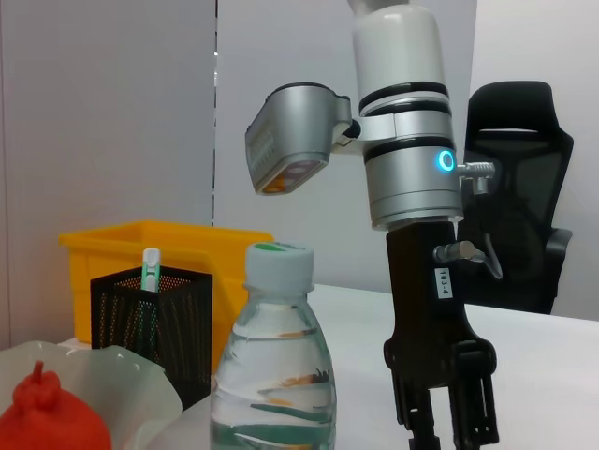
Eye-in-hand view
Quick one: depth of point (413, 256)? 0.346 meters
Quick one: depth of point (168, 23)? 0.806 meters
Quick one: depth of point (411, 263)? 0.348 meters
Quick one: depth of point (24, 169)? 0.607 meters
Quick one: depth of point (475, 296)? 2.256 meters
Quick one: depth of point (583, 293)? 2.326 meters
